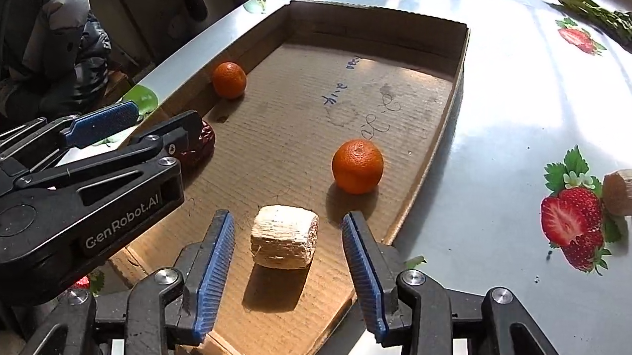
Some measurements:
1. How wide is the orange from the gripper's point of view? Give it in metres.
0.032
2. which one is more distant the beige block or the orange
orange
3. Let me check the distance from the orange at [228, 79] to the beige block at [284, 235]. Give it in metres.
0.163
